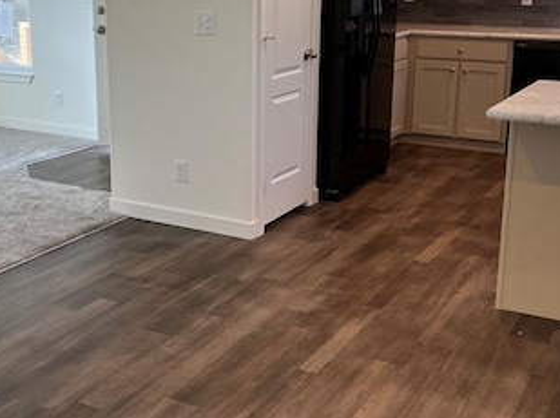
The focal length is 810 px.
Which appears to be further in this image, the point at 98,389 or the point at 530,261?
the point at 530,261

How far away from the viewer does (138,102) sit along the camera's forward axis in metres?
4.40

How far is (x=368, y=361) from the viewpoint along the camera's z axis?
10.1 feet

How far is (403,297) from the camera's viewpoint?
11.9 ft

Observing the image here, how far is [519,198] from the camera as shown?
3.26 meters

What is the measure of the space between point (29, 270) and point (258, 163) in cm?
128

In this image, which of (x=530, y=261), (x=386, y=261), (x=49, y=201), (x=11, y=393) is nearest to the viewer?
(x=11, y=393)

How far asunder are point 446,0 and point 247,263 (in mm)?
3683

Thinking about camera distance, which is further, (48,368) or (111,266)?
(111,266)

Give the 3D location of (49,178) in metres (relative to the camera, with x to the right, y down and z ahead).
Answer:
(-1.55, -0.21, 5.33)

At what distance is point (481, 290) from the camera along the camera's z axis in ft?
12.2

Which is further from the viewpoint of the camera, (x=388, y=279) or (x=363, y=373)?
(x=388, y=279)

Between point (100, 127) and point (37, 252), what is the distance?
7.95ft

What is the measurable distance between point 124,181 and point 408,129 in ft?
8.99

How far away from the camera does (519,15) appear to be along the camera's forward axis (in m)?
6.42

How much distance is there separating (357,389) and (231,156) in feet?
5.65

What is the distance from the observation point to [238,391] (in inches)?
111

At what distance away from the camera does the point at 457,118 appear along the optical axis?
20.5 feet

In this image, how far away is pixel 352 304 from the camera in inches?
139

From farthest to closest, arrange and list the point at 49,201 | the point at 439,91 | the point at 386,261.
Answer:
the point at 439,91, the point at 49,201, the point at 386,261

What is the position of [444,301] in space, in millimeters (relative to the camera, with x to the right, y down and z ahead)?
(713, 398, 3609)

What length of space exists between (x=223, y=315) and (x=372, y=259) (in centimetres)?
98

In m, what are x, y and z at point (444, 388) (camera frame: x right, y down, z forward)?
(0.57, 0.62, 2.90)
